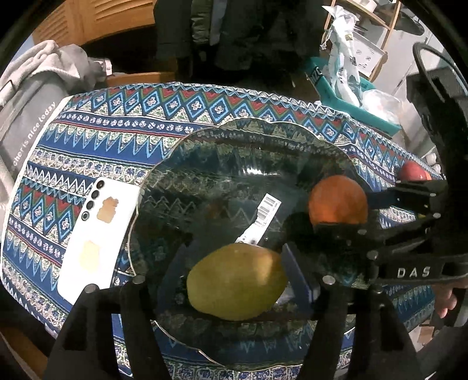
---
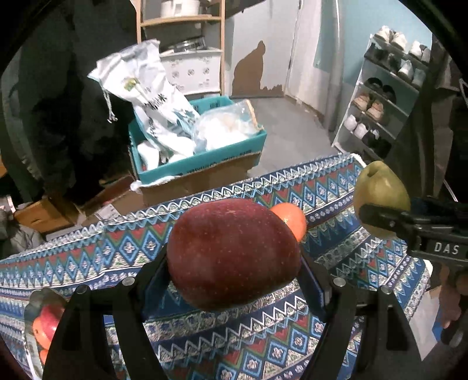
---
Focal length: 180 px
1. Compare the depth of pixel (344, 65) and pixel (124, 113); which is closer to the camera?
pixel (124, 113)
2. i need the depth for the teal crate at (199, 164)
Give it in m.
0.414 m
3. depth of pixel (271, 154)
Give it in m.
1.003 m
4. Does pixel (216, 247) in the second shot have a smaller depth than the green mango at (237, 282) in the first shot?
yes
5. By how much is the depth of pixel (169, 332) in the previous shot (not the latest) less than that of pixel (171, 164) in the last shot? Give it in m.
0.248 m
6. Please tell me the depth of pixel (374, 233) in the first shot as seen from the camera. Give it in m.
0.085 m
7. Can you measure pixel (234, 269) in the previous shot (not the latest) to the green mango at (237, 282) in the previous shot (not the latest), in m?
0.009 m
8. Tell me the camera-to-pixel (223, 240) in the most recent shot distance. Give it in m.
0.074 m
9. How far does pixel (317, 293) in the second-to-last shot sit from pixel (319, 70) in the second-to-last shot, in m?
0.572 m
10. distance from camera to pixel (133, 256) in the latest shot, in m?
0.216 m
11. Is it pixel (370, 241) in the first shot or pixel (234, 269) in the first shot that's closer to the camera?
pixel (370, 241) in the first shot
